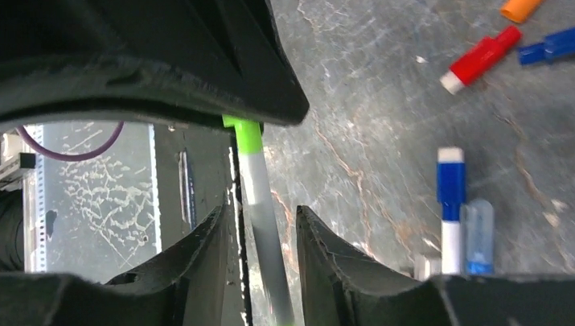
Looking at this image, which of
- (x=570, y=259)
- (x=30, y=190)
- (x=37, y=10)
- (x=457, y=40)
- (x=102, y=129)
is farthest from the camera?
(x=30, y=190)

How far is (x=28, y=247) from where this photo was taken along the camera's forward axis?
610mm

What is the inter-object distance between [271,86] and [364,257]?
0.064 meters

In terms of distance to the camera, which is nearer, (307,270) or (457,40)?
(307,270)

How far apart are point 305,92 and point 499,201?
145mm

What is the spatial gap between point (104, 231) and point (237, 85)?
423 mm

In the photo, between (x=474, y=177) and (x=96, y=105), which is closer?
(x=96, y=105)

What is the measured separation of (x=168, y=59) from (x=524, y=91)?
18.5 centimetres

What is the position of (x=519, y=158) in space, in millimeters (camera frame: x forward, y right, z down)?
(186, 120, -2)

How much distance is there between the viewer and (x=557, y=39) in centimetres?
17.1

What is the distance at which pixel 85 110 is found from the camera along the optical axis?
0.088 m

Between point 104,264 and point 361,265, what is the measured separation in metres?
0.450

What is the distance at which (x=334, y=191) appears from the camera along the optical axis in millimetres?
248

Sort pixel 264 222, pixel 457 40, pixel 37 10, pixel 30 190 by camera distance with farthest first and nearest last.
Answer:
pixel 30 190, pixel 457 40, pixel 264 222, pixel 37 10

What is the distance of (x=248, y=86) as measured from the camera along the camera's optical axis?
4.30 inches

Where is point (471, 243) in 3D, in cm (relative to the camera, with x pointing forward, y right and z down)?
(19.1, 9.9, 4.3)

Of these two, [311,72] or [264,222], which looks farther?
[311,72]

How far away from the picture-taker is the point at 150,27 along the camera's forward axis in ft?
0.253

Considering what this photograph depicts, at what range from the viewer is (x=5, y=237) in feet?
2.337

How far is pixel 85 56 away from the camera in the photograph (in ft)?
0.193

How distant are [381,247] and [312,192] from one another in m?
0.063

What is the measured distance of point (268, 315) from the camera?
0.278 m

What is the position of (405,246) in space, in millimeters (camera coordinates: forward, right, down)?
(218, 73, 52)
